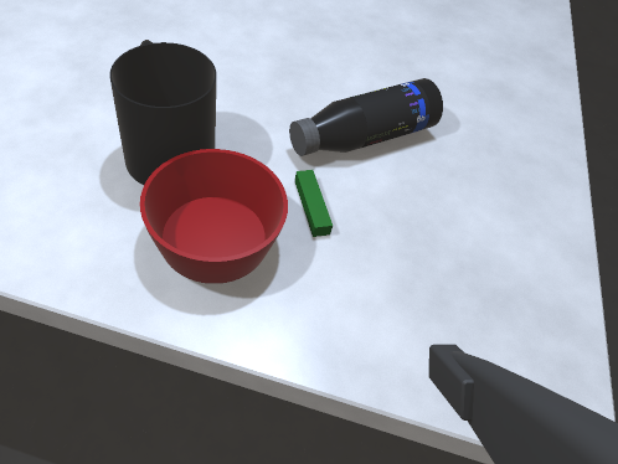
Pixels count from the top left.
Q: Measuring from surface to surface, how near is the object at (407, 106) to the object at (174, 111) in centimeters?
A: 6.5 centimetres.
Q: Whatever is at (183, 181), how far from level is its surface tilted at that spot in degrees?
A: 76°.
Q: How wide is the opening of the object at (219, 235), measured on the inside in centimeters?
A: 9.8 centimetres.
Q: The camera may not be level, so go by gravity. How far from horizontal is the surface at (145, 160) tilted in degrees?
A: 89°.
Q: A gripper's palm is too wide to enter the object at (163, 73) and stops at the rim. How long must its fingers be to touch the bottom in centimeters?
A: 8.3 centimetres.
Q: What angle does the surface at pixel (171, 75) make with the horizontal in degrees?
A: 90°.
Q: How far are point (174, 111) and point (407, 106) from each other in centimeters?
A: 21.0 centimetres.
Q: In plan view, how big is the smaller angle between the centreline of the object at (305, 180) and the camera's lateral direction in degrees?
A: 75°.
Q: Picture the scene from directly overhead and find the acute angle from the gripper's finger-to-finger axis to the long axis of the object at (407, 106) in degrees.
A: 24°.
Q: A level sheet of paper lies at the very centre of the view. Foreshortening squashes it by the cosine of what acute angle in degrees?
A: 39°.
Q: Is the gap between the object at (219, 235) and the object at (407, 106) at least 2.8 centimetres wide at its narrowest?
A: Yes.
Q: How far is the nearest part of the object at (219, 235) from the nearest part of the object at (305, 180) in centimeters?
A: 3.0 centimetres.
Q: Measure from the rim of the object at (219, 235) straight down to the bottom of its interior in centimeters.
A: 4.1 centimetres.
